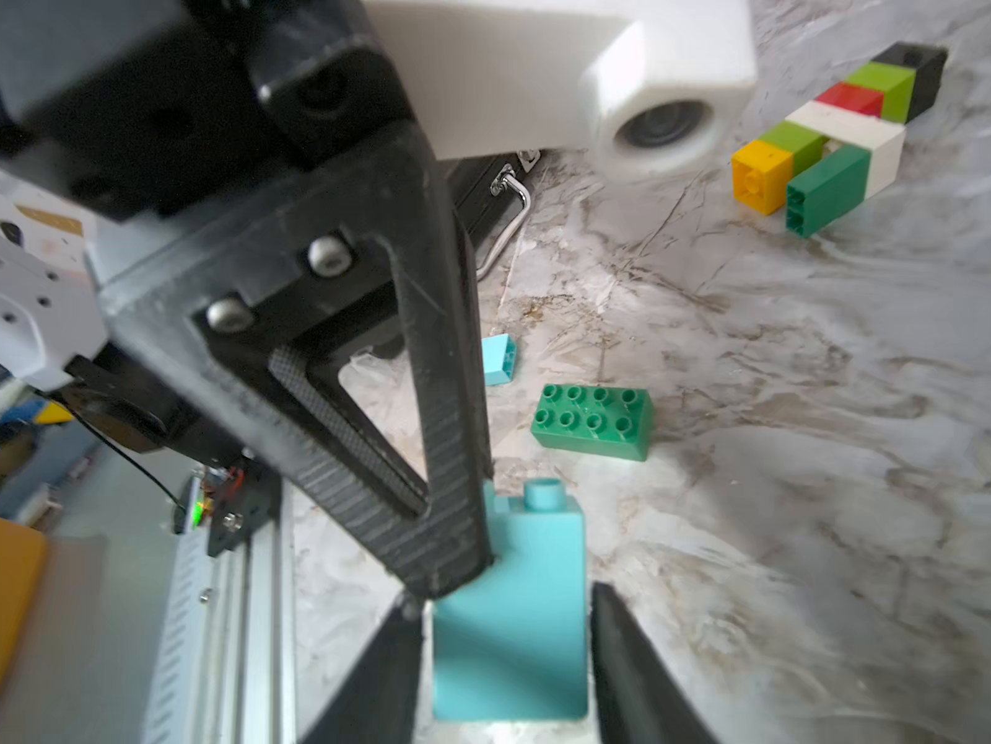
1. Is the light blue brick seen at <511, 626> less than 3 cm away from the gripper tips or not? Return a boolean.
true
